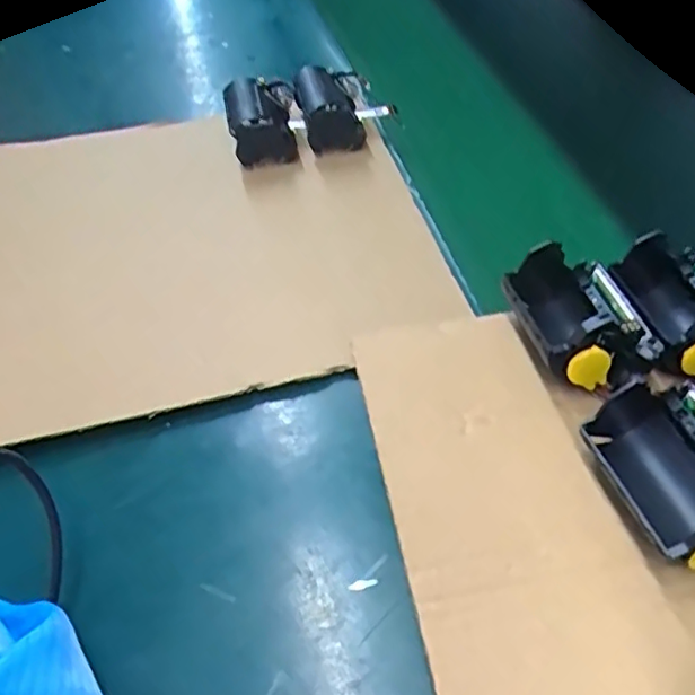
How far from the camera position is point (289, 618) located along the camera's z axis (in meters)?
0.30

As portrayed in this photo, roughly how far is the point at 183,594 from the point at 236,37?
1.631 feet

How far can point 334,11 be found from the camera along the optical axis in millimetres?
651

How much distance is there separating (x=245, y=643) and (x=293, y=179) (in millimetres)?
317

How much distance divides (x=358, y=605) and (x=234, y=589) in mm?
60

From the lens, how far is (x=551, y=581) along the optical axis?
0.840ft

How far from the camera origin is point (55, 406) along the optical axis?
454mm

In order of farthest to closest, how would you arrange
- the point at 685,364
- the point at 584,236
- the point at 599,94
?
the point at 599,94 > the point at 584,236 > the point at 685,364

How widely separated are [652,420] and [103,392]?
35.7 cm

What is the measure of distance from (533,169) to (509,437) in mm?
294

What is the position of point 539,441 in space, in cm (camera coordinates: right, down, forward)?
(8.7, 4.2, 29.5)

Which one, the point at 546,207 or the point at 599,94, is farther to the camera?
the point at 599,94

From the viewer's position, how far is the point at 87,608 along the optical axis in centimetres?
31.4

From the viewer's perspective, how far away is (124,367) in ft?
1.51

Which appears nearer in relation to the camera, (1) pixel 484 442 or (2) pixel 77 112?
(1) pixel 484 442

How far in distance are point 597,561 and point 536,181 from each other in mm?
335

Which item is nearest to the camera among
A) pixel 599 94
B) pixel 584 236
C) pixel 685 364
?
pixel 685 364

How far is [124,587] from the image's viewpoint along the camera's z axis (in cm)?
31.7

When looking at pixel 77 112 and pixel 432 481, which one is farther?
pixel 77 112

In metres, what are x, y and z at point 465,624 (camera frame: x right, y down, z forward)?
(0.044, 0.103, 0.244)

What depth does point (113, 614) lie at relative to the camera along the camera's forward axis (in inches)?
12.28

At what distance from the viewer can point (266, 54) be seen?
0.60 meters

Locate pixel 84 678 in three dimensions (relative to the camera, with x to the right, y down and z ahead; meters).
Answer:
(-0.106, 0.133, 0.263)
